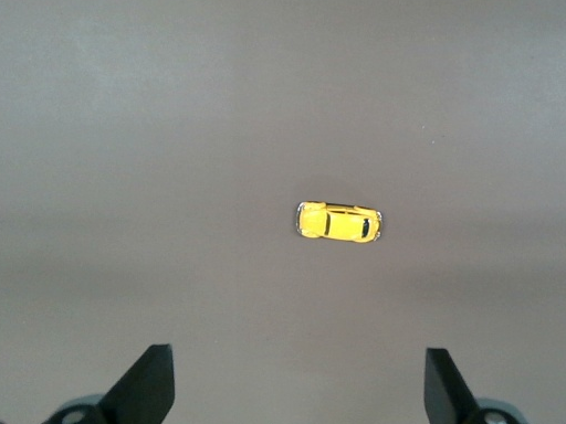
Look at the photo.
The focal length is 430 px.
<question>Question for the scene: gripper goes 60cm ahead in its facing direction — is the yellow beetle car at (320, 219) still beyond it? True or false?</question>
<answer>False.</answer>
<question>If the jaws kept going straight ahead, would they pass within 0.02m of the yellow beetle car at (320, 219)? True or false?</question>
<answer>True.</answer>
